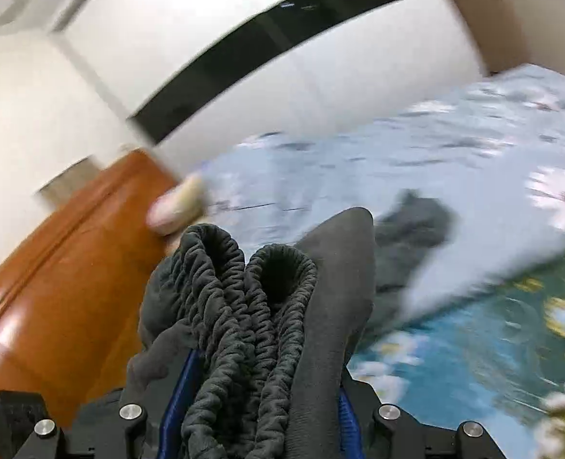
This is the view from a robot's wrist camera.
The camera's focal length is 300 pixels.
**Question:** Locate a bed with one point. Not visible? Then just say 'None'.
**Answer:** column 475, row 334

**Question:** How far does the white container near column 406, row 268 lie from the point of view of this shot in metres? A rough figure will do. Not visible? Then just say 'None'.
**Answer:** None

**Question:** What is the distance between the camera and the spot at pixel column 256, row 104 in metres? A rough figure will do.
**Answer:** 1.6 meters

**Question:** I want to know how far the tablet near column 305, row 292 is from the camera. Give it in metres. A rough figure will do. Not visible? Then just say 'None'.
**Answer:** None

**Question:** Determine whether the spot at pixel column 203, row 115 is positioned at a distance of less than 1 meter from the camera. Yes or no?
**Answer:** no

